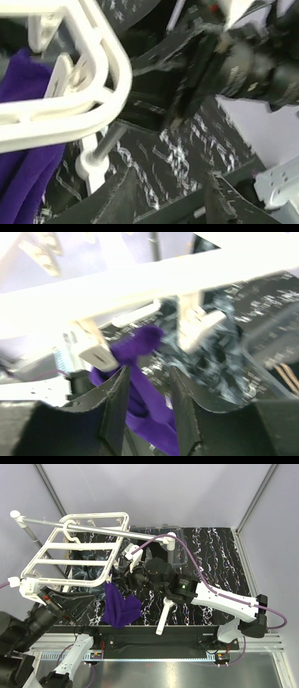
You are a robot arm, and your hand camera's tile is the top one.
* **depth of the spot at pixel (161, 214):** 28 in
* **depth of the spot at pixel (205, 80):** 10 in
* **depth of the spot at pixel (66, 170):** 26 in
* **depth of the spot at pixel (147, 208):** 28 in
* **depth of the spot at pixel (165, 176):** 30 in
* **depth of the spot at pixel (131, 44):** 11 in
